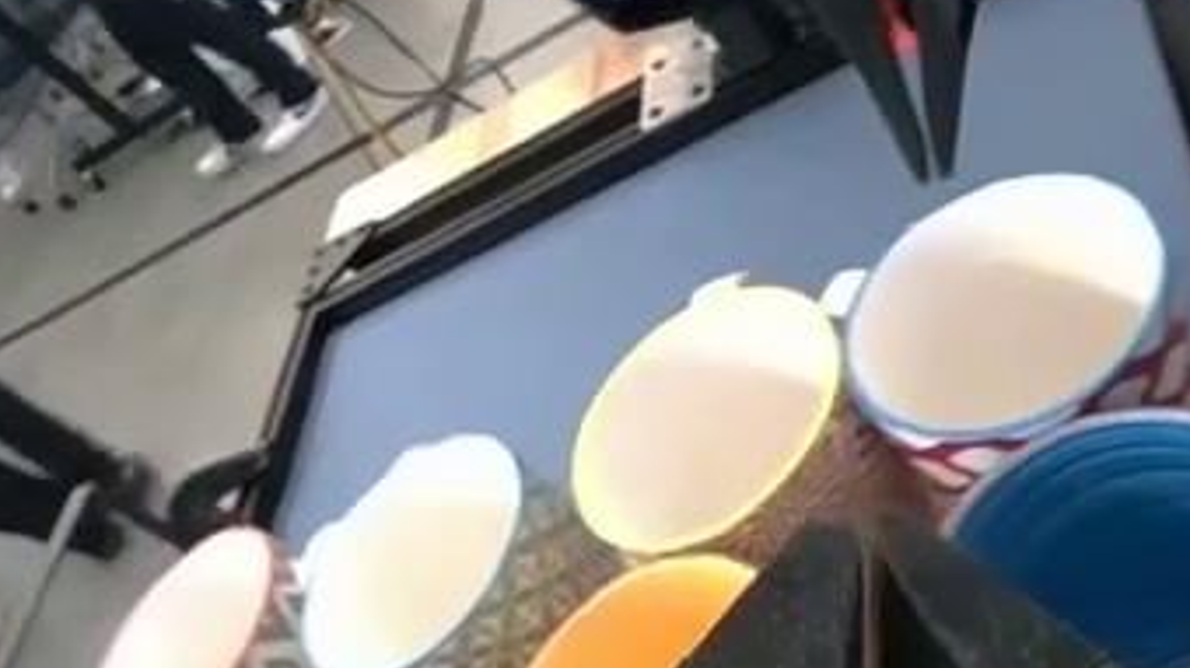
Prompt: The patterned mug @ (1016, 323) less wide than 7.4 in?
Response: Yes

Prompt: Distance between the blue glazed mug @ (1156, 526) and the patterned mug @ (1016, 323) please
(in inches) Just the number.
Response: 2.3

